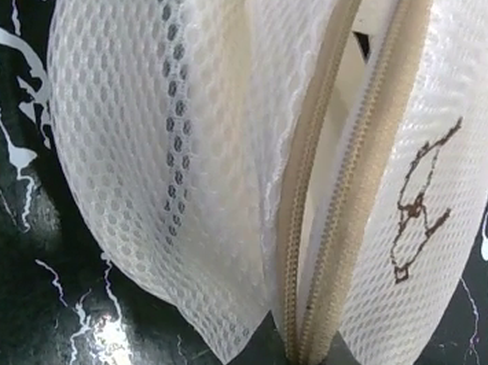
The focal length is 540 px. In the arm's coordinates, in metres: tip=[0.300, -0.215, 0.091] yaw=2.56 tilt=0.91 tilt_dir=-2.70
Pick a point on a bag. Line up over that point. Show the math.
Bag: at (259, 172)
Where the gripper would land: (192, 281)
Gap right in the image: about -0.017 m, ignoring height (the point only appears right of the landing spot because of the viewpoint)
Gap up in the image: about 0.042 m
Image right, in the arm's axes = (cos(yaw), sin(yaw)) = (cos(2.56), sin(2.56)) = (-0.836, 0.549)
Image up, in the arm's axes = (-sin(yaw), cos(yaw)) = (-0.549, -0.836)
Move = gap right * image right + gap up * image up = -0.017 * (-0.836, 0.549) + 0.042 * (-0.549, -0.836) = (-0.009, -0.044) m
Target = tip + move = (0.300, -0.215) + (-0.009, -0.044) = (0.291, -0.259) m
Length of the move = sqrt((-0.009)^2 + (-0.044)^2) = 0.045 m
Lined up before the move (within 0.02 m)? 0.045 >= 0.02, so no
